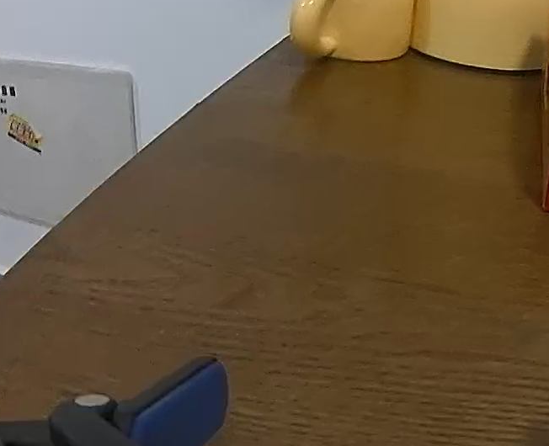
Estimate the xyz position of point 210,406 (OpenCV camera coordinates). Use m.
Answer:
(-0.015, 0.041, 0.137)

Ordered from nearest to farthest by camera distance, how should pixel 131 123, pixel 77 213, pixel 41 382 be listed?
1. pixel 41 382
2. pixel 77 213
3. pixel 131 123

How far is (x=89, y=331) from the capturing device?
243mm

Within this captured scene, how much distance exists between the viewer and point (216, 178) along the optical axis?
346mm

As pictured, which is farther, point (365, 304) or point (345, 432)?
point (365, 304)

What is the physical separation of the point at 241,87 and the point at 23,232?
0.949 meters

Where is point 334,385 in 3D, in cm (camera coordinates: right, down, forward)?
(2.0, 5.7, 21.6)

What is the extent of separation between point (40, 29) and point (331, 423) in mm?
983

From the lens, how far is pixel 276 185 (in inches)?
13.41

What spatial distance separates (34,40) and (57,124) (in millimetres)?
152

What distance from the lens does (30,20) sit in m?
0.996

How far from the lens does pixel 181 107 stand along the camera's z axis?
3.172ft

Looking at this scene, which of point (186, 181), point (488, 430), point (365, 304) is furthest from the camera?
point (186, 181)

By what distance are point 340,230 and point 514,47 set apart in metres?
0.296

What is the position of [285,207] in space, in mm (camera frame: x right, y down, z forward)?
(6, -8, 319)

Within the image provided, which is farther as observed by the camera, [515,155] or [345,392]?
[515,155]

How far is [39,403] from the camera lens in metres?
0.211

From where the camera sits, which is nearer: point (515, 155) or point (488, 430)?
point (488, 430)

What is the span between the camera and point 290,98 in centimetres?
44.7

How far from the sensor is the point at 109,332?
9.55 inches

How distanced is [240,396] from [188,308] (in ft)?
0.173

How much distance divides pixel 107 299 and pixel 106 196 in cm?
8.8

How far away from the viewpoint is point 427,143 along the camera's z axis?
383 mm
